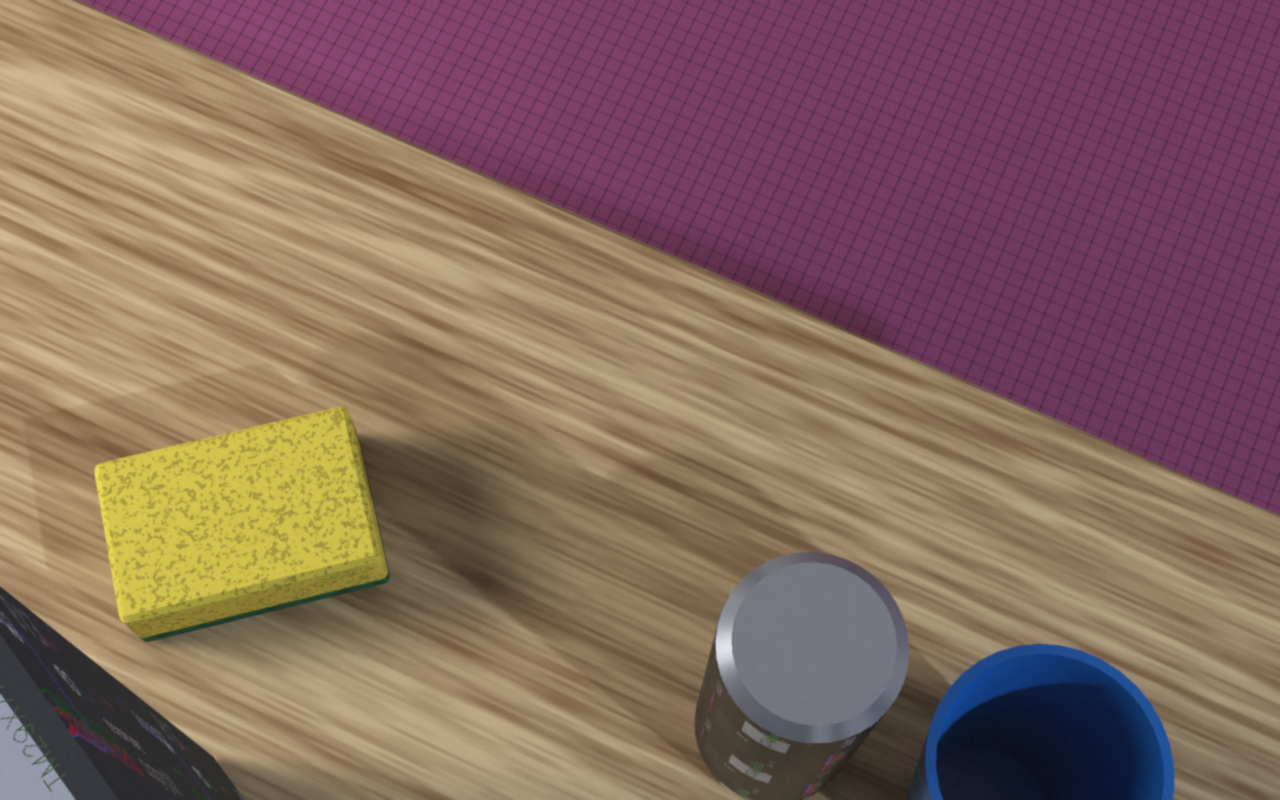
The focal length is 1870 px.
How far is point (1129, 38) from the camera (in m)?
1.638
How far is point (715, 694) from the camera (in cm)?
53.3
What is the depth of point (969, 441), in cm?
66.9
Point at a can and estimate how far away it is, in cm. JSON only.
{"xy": [798, 675], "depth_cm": 50.4}
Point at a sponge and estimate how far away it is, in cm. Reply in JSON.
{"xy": [240, 524], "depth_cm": 62.1}
